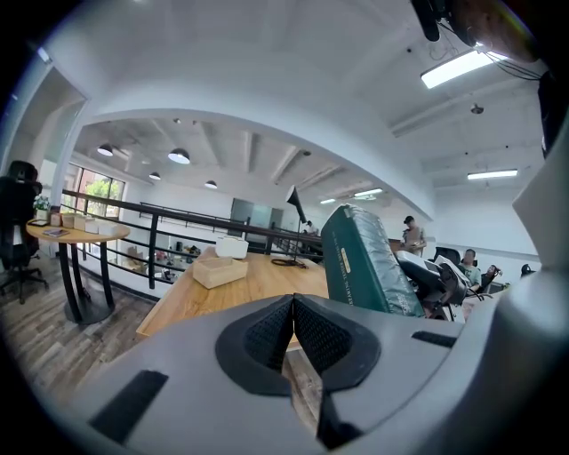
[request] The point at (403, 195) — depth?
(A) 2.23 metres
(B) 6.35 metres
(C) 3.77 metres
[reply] A
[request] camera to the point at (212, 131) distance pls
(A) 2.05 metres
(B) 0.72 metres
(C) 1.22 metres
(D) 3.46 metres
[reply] D
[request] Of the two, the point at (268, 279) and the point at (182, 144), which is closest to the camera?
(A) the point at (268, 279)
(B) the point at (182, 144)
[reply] A
